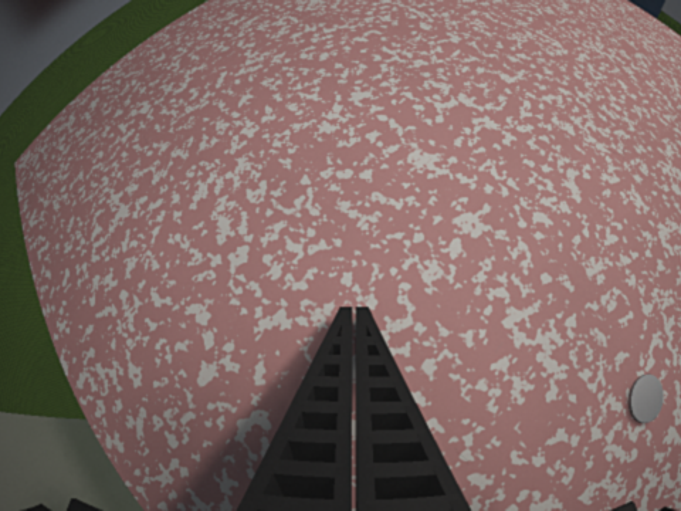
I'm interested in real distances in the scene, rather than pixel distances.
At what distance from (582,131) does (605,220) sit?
0.171ft

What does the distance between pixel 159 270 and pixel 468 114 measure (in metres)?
0.153

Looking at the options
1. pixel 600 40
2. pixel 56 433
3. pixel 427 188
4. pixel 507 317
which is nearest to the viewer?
pixel 507 317

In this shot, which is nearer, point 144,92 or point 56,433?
point 144,92

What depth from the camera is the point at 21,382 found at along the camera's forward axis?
104.3 cm

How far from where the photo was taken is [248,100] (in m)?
0.163

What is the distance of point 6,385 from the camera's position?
1044mm

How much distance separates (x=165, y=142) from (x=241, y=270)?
93 millimetres

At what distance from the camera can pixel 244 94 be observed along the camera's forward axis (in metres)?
0.165

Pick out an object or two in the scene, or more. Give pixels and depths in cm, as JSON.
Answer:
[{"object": "coin", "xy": [646, 398], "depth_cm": 8.3}]

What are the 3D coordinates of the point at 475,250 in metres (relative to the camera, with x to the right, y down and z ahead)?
(0.049, -0.002, 0.117)

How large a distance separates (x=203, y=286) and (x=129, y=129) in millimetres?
123

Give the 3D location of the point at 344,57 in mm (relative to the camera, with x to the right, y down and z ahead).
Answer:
(1, -110, 169)

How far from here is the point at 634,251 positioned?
0.107 metres

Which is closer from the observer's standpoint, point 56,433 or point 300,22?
point 300,22

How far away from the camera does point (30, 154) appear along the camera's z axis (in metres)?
0.189

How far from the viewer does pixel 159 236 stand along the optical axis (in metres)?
0.136

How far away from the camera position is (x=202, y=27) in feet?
0.692
